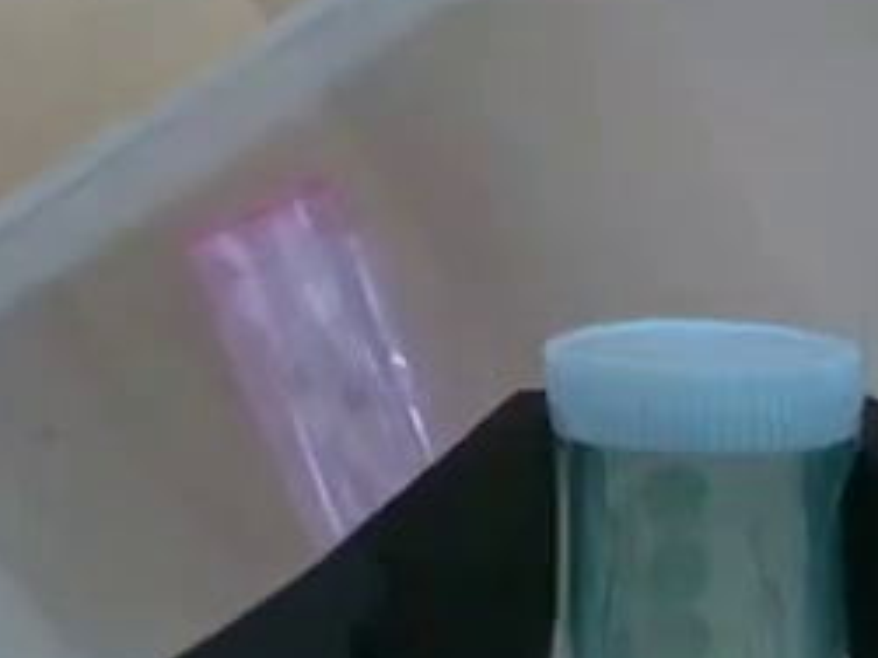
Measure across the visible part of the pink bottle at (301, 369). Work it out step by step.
Physical span: about 2.5 cm
Opposite edges: (242, 395), (397, 330)
Apparent span = sqrt((397 - 242)^2 + (395 - 330)^2) = 168 px
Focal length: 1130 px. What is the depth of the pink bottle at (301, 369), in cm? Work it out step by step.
Depth = focal length * physical span / apparent span = 1130 * 2.5 / 168 = 16.8 cm
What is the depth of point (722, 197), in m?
0.187
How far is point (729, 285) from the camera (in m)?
0.189
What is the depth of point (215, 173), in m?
0.166
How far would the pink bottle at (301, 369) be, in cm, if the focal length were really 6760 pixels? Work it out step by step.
Depth = focal length * physical span / apparent span = 6760 * 2.5 / 168 = 100.6 cm
